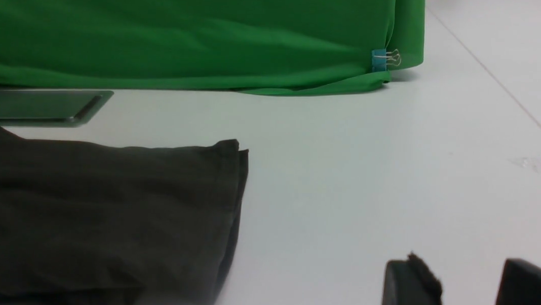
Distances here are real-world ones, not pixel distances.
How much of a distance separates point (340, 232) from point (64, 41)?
50.9cm

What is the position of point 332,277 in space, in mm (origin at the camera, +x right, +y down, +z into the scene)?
(46, 94, 340)

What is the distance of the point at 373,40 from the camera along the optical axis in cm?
63.3

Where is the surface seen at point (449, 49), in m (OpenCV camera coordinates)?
(0.308, -0.176, 0.794)

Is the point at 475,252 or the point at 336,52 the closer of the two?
the point at 475,252

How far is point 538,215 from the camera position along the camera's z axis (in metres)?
0.396

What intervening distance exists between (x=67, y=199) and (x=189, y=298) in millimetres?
176

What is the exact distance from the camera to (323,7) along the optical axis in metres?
0.622

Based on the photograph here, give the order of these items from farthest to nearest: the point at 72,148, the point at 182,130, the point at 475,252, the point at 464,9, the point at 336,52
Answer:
the point at 464,9 → the point at 336,52 → the point at 182,130 → the point at 72,148 → the point at 475,252

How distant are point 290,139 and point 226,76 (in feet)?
0.611

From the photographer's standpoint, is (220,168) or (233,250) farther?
(220,168)

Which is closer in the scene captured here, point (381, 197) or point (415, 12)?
point (381, 197)

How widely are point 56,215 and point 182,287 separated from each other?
0.155m

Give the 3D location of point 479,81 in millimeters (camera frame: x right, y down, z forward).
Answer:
(306, -104, 669)

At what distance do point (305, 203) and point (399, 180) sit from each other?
10.2 centimetres

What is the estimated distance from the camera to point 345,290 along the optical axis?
329 millimetres

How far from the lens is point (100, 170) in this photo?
443 mm

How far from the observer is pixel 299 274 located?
0.345 m

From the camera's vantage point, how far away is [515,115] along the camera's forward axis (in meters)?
0.567

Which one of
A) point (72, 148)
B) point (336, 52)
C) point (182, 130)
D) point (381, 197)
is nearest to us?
point (381, 197)

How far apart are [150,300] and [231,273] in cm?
6.1

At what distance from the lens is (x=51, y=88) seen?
0.702 metres

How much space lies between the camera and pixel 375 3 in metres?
0.611
